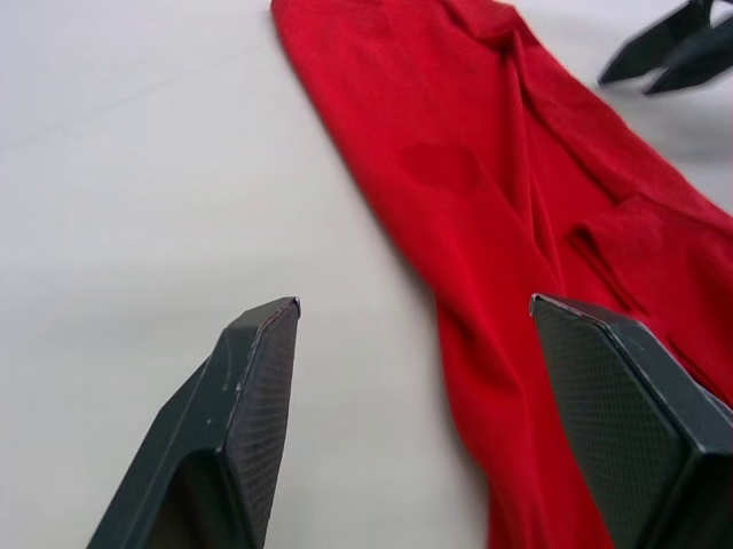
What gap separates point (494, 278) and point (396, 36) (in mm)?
203

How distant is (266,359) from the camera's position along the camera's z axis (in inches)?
2.84

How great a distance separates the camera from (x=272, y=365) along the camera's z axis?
75mm

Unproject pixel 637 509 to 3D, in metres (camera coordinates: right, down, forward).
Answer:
(0.037, 0.033, 0.061)

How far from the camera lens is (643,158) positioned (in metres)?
0.257

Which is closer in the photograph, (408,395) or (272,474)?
(272,474)

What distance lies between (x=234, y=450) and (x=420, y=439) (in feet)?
0.313

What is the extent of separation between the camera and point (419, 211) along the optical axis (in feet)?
0.662

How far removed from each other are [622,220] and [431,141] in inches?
4.18

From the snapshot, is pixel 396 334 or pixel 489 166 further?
pixel 489 166

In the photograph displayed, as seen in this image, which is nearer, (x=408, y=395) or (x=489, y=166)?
(x=408, y=395)

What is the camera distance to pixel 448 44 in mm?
302

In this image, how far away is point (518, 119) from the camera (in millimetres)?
255

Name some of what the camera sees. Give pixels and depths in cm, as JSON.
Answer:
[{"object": "t-shirt", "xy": [494, 195], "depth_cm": 21.8}]

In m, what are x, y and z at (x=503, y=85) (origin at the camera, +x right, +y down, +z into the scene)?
(0.085, -0.117, 0.279)

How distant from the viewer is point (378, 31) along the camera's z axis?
306mm

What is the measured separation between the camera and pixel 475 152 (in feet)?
0.792

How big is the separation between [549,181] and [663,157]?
0.091 metres
